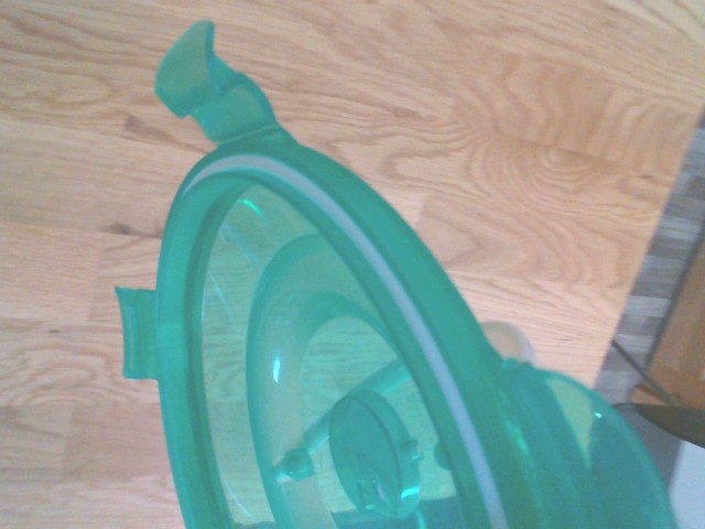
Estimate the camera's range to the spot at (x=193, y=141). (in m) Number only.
0.378

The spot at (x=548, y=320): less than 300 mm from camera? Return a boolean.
false

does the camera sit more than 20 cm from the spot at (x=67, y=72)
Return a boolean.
true

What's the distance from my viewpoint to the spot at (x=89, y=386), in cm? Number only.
39.5

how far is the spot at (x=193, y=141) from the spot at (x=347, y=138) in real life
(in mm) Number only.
101

